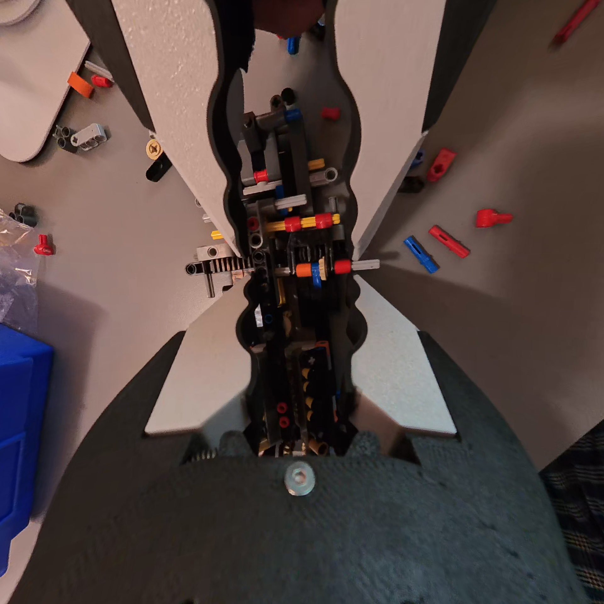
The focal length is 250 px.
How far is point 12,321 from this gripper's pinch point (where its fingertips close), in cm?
25.4

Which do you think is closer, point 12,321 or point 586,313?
point 586,313

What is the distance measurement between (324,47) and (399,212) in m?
0.101

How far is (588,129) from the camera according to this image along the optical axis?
122mm

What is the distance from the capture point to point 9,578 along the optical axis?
0.261m

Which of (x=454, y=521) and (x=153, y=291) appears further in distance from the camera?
(x=153, y=291)

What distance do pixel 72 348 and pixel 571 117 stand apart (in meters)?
0.351

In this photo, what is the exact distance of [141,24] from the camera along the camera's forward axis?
0.064 meters

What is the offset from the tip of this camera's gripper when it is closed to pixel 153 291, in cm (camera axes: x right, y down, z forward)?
(-10.8, 0.8, 3.3)

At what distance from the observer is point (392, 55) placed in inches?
2.51

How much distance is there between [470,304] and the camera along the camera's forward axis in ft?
0.465

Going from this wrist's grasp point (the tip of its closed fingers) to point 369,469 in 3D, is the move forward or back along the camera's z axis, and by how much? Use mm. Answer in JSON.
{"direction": "back", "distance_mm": 101}

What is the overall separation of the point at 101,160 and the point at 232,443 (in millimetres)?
221

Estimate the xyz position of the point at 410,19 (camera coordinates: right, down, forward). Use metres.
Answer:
(0.025, -0.066, 0.059)

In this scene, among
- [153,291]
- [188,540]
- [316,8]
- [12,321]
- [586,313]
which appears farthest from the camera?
[12,321]

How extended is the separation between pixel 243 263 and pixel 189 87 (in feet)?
0.268

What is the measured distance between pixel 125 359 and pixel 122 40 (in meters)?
0.195

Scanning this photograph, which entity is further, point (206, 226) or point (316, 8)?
point (206, 226)

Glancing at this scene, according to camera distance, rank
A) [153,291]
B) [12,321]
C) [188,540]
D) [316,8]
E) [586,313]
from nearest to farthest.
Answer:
1. [188,540]
2. [316,8]
3. [586,313]
4. [153,291]
5. [12,321]

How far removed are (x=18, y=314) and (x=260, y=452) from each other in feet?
0.778

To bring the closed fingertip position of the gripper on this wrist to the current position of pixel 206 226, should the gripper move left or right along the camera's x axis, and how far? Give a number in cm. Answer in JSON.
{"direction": "left", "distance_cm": 6.4}

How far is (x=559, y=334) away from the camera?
0.440 ft

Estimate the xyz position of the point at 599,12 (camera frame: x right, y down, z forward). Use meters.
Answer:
(0.136, -0.132, 0.116)

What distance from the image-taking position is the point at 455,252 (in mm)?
137

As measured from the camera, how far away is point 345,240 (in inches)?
5.39

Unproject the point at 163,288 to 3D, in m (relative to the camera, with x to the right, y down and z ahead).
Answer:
(-0.100, -0.009, 0.182)

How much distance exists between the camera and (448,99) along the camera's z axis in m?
0.132
